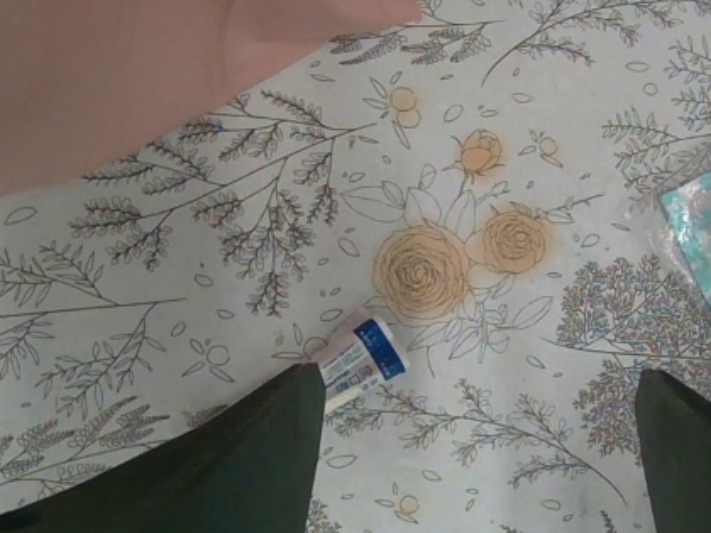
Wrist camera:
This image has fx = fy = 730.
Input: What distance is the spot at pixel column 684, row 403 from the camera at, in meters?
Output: 0.112m.
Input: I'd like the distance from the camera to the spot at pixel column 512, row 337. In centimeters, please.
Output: 29.5cm.
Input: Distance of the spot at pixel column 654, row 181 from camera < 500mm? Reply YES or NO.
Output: YES.
